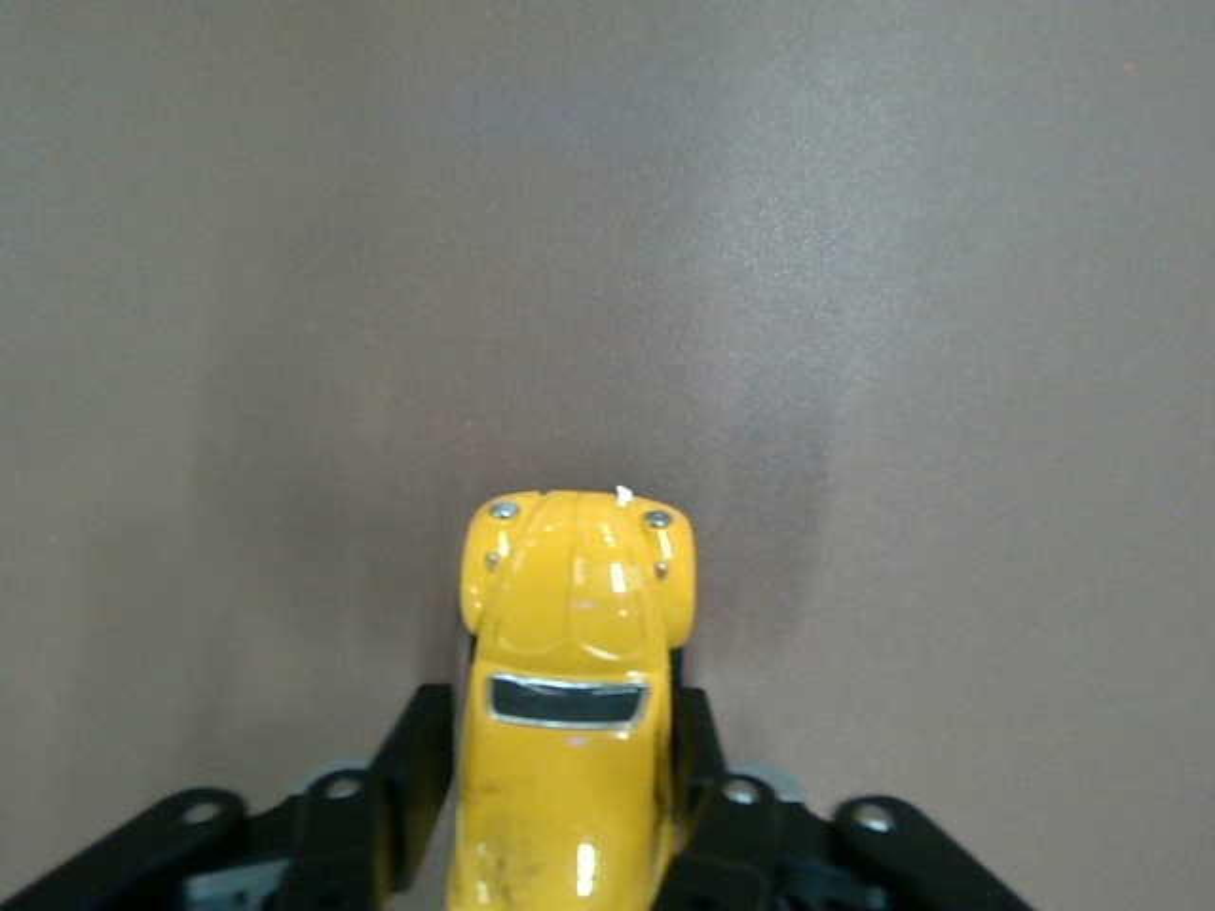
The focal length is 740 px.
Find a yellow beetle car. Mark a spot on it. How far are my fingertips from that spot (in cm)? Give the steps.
Where the fingertips would meet: at (563, 725), depth ≈ 16.4 cm
Yellow beetle car: at (576, 577), depth ≈ 13.2 cm
Ahead = object depth − fingertip depth = 13.2 − 16.4 = -3.2 cm
Right of the fingertips ≈ 0.4 cm
Down from the fingertips ≈ -3.8 cm
Total distance = √(ahead² + right² + down²) = √((-3.2)² + 0.4² + (-3.8)²) = 5.0 cm
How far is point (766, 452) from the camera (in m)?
0.157
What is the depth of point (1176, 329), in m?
0.156
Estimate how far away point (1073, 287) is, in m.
0.156
